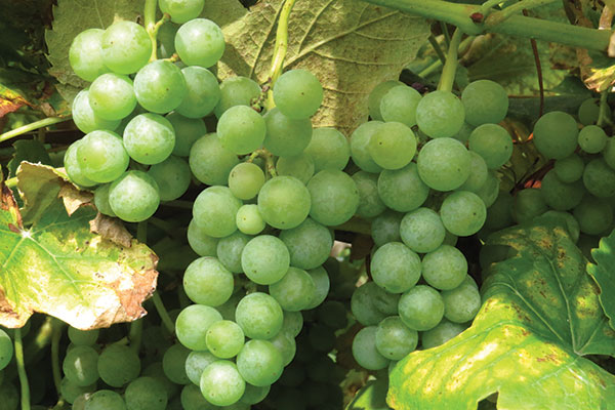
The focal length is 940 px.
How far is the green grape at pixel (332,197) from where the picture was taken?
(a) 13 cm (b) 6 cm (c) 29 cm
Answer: (c) 29 cm
